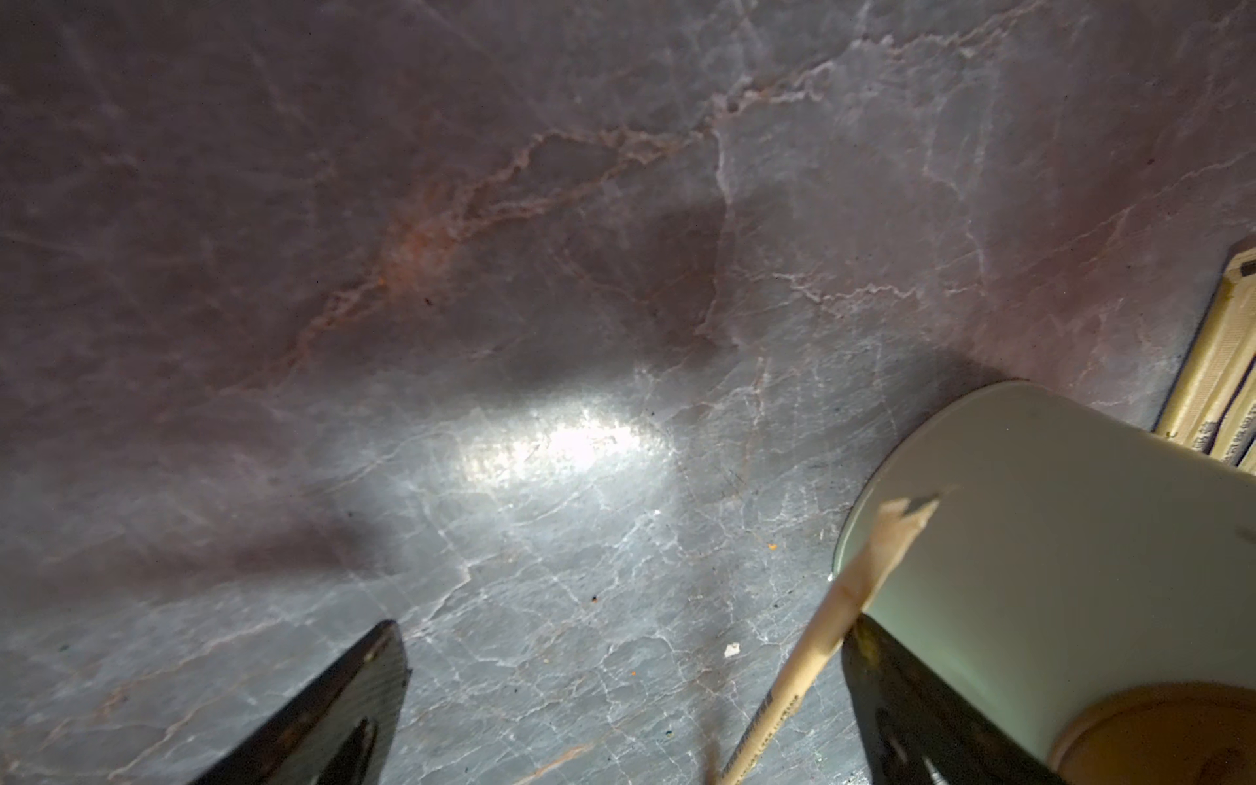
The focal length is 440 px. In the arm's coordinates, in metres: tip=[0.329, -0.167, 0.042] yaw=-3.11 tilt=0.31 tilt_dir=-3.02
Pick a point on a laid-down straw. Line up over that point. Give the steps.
Laid-down straw: pixel (835, 625)
Going straight down, the gripper lands at: (591, 539)
Error right in the picture ≈ 0.041 m
Error up in the picture ≈ 0.006 m (as if seen from straight overhead; perspective puts the point's pixel below the landing spot)
Picture right, in the arm's axes = (cos(yaw), sin(yaw)) = (cos(-3.11), sin(-3.11)) = (-1.000, -0.032)
Picture up, in the arm's axes = (-sin(yaw), cos(yaw)) = (0.032, -1.000)
Move = error right · picture right + error up · picture up = 0.041 · (-1.000, -0.032) + 0.006 · (0.032, -1.000) = (-0.041, -0.007) m
Target = tip + move = (0.329, -0.167) + (-0.041, -0.007) = (0.288, -0.174) m
Distance to move = √((-0.041)² + (-0.007)²) = 0.042 m
Already lined up (within 0.02 m)? 0.042 ≥ 0.02, so no
